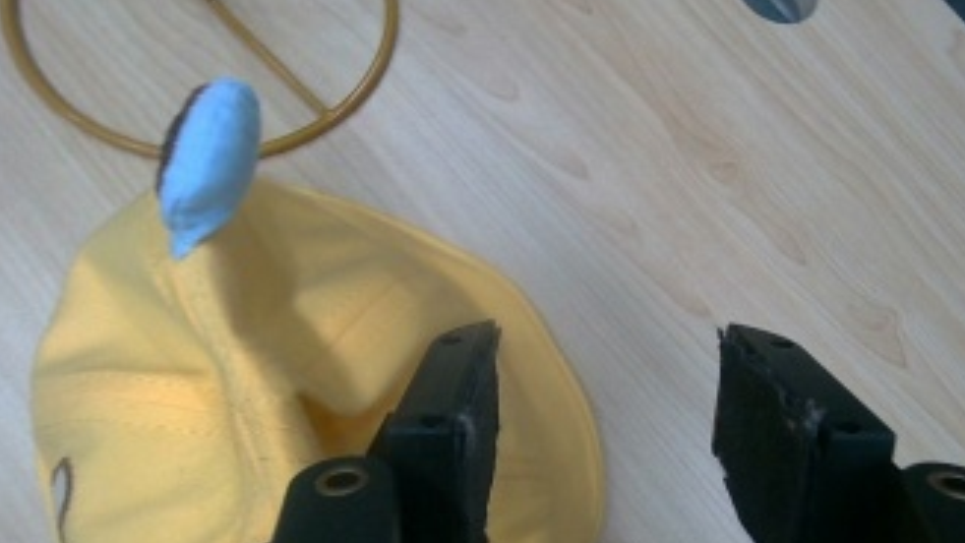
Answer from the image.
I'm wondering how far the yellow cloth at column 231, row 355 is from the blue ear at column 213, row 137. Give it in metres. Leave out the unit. 0.046
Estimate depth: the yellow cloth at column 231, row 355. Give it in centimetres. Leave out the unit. 12.6
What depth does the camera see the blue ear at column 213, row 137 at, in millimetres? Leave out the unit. 131
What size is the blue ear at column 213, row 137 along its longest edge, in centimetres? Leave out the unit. 3.8
